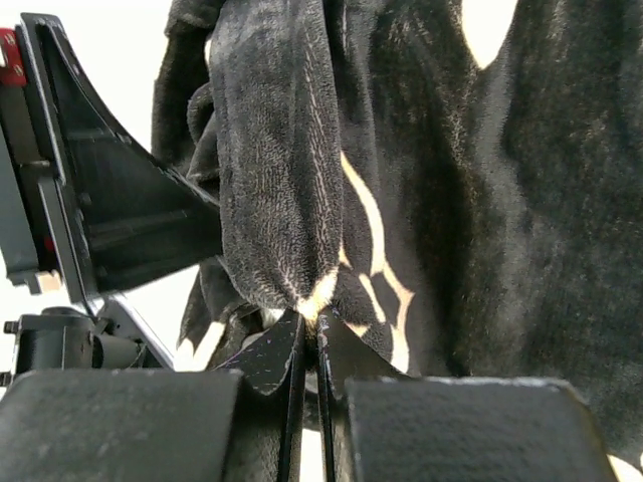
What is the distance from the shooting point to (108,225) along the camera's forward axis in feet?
0.494

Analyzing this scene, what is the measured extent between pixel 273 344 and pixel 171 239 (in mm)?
94

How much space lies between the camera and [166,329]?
49.1 centimetres

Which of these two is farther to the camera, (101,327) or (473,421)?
(101,327)

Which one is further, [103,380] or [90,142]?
[90,142]

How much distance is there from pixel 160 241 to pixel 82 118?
0.174 feet

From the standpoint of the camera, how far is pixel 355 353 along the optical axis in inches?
3.46

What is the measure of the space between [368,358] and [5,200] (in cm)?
13.9

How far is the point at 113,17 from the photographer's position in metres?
0.550

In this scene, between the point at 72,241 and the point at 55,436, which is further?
the point at 72,241

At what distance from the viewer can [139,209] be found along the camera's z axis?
15.7 centimetres

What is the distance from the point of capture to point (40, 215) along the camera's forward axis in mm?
145

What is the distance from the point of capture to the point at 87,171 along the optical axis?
0.145 m

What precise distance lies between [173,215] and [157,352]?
1.225 ft

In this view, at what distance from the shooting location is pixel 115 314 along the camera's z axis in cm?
52.8

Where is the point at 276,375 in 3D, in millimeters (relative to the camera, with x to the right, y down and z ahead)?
(-8, 25, 74)

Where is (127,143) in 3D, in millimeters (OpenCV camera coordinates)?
(-74, -39, 149)

